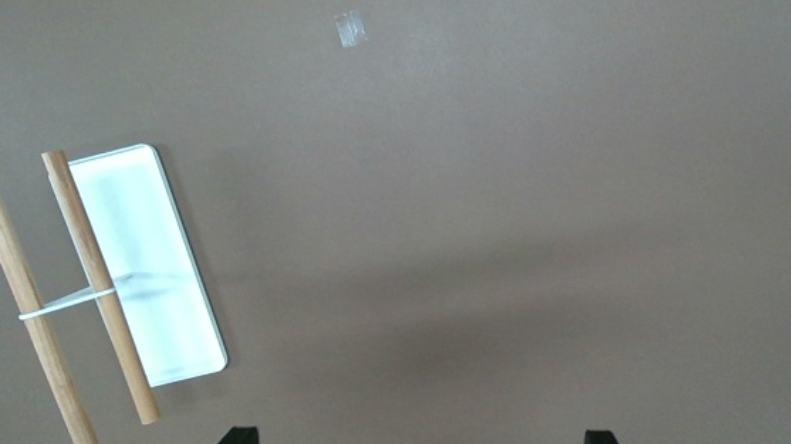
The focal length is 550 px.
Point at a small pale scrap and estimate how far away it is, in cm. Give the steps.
Position in the image: (351, 31)
Edge pixels: (346, 14), (356, 46)
Apparent span = sqrt((356 - 346)**2 + (46 - 14)**2) = 34 px
Physical span ~ 3.1 cm
Distance = focal length * physical span / apparent span = 550 * 3.1 / 34 = 50.1 cm
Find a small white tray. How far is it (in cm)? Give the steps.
Position in the image: (124, 190)
Edge pixels: (110, 152), (191, 378)
Apparent span = sqrt((191 - 110)**2 + (378 - 152)**2) = 240 px
Physical span ~ 24.2 cm
Distance = focal length * physical span / apparent span = 550 * 24.2 / 240 = 55.5 cm
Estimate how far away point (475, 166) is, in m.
0.54
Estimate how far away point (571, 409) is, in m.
0.59
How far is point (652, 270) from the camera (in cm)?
56.3
